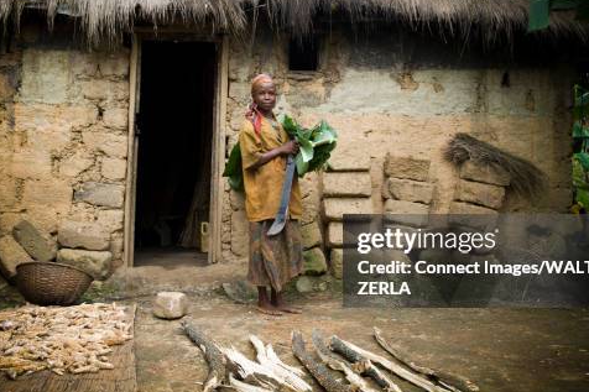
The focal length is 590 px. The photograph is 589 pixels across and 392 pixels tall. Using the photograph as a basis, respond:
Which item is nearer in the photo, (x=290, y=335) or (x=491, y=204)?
(x=290, y=335)

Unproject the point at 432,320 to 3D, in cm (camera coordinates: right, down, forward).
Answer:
(104, 94, 454)

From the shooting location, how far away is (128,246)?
528 centimetres

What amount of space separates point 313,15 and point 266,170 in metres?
1.63

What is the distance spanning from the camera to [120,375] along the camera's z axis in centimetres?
300

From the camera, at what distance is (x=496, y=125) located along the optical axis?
5698mm

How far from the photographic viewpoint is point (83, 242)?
512cm

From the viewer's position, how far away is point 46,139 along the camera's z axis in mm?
5142

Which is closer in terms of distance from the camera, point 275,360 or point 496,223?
point 275,360

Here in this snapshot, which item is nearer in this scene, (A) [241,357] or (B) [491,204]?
(A) [241,357]

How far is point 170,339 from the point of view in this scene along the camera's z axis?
3.91 meters

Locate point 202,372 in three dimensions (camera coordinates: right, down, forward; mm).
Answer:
(-512, 980, 3292)

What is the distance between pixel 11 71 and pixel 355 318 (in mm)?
3655

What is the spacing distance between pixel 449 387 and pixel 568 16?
13.2 ft

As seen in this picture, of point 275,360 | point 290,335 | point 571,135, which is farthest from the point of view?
point 571,135

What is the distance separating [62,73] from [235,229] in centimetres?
208

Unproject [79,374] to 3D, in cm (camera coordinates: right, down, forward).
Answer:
(-109, 90, 299)

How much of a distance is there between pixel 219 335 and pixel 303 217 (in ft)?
5.51

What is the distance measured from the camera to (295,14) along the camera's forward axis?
506 cm

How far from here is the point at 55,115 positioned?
16.9ft

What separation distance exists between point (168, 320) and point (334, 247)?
161cm

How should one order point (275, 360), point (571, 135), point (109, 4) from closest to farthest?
point (275, 360) < point (109, 4) < point (571, 135)

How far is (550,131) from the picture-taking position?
5760 mm
